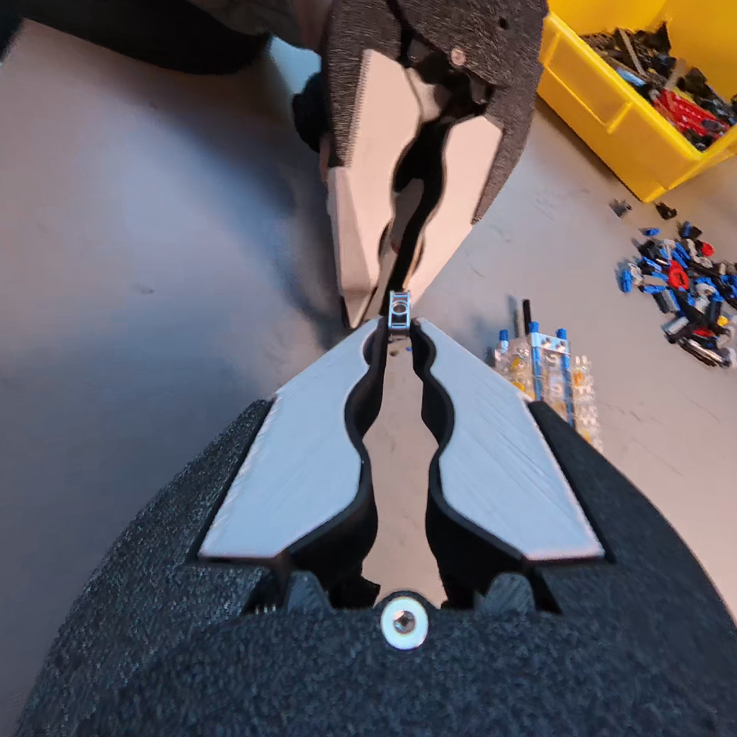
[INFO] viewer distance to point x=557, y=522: 0.07 meters
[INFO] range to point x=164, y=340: 0.18 meters
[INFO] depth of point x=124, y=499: 0.15 meters
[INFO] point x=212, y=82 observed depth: 0.25 meters
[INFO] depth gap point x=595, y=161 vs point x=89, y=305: 0.13 meters
